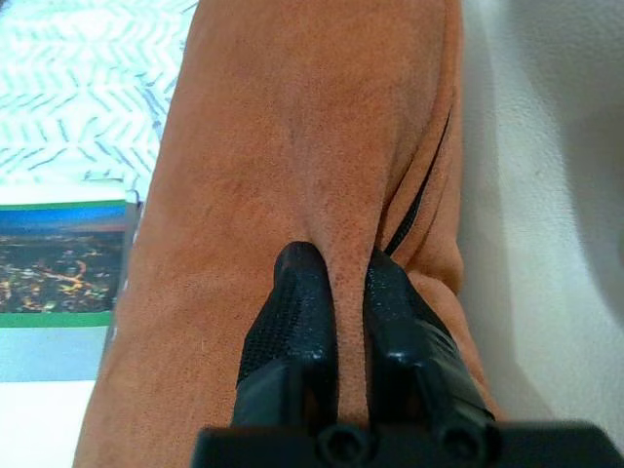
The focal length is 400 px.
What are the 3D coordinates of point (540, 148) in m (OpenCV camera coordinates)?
(0.084, -0.030, 0.144)

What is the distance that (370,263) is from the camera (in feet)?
0.26

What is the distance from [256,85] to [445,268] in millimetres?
82

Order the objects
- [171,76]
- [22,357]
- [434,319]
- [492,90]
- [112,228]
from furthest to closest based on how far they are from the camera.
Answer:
[171,76] → [112,228] → [22,357] → [492,90] → [434,319]

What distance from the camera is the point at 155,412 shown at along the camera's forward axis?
0.392ft

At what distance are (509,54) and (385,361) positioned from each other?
0.16 metres

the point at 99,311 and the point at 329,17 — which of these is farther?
the point at 99,311

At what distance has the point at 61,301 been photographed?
0.871ft

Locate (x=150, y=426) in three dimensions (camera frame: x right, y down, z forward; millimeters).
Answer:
(-49, 59, 119)

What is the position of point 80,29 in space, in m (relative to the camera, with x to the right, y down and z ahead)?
(-0.247, -0.215, 0.419)

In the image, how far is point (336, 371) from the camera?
63mm

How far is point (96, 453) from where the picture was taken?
0.448 ft

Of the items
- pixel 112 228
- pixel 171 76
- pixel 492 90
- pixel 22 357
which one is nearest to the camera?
pixel 492 90

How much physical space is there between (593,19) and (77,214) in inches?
12.86

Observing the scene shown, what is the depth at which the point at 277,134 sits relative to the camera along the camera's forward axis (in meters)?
0.12

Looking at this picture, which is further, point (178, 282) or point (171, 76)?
point (171, 76)

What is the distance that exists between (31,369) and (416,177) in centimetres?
26.2

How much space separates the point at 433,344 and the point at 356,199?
0.112ft

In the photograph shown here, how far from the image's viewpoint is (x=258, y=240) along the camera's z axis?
0.387 ft

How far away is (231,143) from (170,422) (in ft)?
0.29

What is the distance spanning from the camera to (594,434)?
53 mm

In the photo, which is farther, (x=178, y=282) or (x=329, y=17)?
(x=178, y=282)

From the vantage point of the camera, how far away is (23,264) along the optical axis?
278 mm
